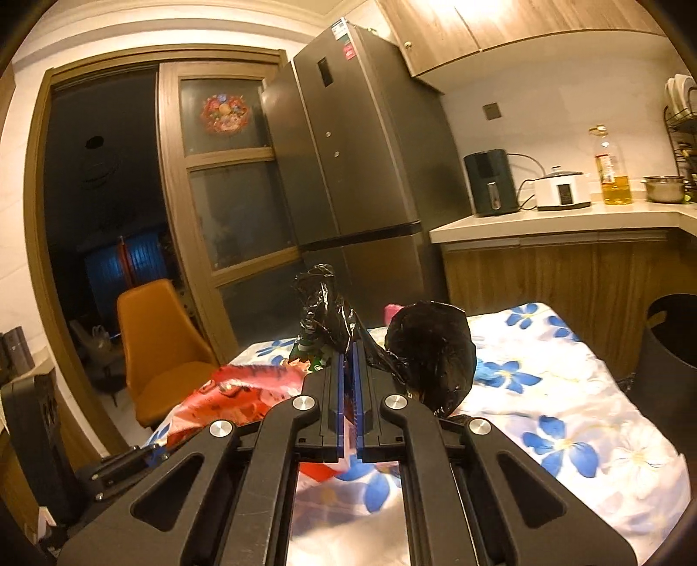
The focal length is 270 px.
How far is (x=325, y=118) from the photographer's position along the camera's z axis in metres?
0.983

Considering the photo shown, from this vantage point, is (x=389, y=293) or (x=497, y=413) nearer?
(x=497, y=413)

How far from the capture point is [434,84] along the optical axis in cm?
105.0

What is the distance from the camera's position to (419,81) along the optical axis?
39.81 inches

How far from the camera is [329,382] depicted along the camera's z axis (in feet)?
0.316

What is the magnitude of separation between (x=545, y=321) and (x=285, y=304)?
127.0cm

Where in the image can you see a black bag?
(427, 344)

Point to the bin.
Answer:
(671, 335)

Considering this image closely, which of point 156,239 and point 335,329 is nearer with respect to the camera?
point 335,329

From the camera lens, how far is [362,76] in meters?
0.790

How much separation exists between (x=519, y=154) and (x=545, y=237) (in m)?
0.655

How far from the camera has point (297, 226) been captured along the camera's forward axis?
138.0 centimetres

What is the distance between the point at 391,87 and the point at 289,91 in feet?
1.721

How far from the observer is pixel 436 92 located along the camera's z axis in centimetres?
115.2

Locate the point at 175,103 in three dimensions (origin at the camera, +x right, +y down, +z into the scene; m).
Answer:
(-0.886, -0.939, 0.941)

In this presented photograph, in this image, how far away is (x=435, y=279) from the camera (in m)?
1.010

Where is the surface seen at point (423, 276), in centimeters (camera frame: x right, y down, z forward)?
(28.1, -3.0, 95.8)

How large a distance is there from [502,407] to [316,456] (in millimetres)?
294

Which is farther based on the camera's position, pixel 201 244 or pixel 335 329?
pixel 201 244
